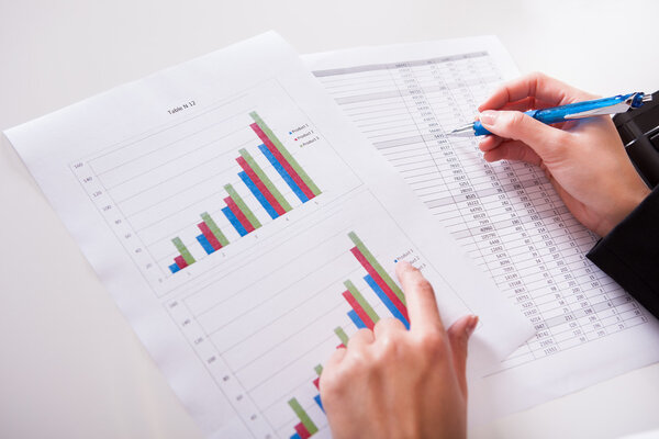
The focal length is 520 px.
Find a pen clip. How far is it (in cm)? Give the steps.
Location: (614, 105)
Opposite edges: (566, 119), (650, 96)
Size in the image = sqrt((650 - 566)^2 + (119 - 96)^2) = 87 px
True size: about 5.6 cm
Distance from the camera = focal length * true size / size in the image = 520 * 5.6 / 87 = 33.5 cm
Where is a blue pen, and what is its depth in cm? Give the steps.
Location: (569, 112)
Opposite edges: (448, 134), (650, 97)
Size in the image = sqrt((650 - 448)^2 + (134 - 97)^2) = 205 px
True size: about 13.8 cm
Distance from the camera = focal length * true size / size in the image = 520 * 13.8 / 205 = 35.0 cm
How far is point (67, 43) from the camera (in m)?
0.36
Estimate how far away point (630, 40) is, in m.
0.46
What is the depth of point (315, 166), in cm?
34.7
